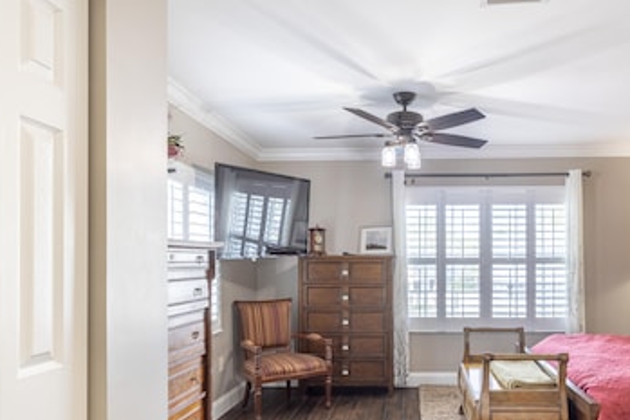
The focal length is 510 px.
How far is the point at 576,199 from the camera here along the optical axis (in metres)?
4.93

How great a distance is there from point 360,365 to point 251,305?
1.21 meters

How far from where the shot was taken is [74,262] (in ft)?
5.11

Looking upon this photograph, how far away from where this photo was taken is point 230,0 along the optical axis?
2660 millimetres

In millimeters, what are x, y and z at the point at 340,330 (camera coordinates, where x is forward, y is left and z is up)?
(5004, -271, -1223)

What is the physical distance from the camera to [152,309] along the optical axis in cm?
187

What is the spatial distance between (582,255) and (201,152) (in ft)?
12.5

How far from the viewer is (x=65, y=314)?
1.51 metres

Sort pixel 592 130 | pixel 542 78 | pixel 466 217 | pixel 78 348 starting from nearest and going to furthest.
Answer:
1. pixel 78 348
2. pixel 542 78
3. pixel 592 130
4. pixel 466 217

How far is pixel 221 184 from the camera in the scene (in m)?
4.41

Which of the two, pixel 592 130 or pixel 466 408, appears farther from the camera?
pixel 592 130

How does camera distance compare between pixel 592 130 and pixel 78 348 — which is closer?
pixel 78 348

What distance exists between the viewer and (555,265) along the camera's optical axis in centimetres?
506

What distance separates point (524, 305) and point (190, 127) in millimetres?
3674

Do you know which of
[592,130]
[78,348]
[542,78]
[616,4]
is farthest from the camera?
[592,130]

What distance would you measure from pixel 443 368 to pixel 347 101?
3.02 m

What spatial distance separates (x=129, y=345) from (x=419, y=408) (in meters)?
3.34

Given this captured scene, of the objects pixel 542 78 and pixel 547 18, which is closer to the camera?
pixel 547 18

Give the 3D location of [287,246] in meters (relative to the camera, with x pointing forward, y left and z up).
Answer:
(5.06, 0.23, -0.37)

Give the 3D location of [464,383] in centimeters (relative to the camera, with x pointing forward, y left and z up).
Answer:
(353, -112, -130)

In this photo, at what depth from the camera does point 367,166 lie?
5621 millimetres

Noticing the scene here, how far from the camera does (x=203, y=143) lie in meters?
4.58

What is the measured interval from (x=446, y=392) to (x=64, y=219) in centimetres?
426
